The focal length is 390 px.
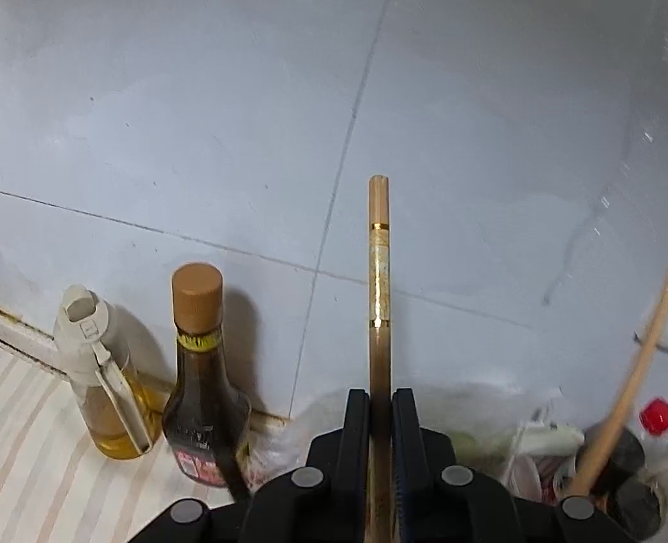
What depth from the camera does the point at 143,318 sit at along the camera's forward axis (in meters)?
0.328

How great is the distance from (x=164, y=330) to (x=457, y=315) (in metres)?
0.255

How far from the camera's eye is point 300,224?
0.251 metres

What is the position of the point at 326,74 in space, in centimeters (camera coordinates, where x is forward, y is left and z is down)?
(19.6, 0.6, -10.8)

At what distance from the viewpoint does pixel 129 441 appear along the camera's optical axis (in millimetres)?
324

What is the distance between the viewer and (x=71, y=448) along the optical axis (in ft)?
1.056

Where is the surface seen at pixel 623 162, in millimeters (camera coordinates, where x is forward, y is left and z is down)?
(186, -176, -72)

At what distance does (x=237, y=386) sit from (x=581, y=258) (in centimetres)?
31.8

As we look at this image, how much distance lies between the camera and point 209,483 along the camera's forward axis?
327 mm

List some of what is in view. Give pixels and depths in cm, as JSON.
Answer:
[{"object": "dark sauce bottle", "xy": [202, 388], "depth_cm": 26.6}, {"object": "oil dispenser", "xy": [102, 374], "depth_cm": 26.2}]

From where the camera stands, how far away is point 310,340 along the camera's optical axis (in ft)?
1.011

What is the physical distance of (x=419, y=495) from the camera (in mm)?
71

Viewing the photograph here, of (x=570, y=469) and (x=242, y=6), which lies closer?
(x=242, y=6)

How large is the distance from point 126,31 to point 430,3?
18.4 cm

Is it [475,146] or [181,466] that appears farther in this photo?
[181,466]

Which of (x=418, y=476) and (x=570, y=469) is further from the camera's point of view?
(x=570, y=469)

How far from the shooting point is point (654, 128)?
168mm

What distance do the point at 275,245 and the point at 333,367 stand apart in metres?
0.120
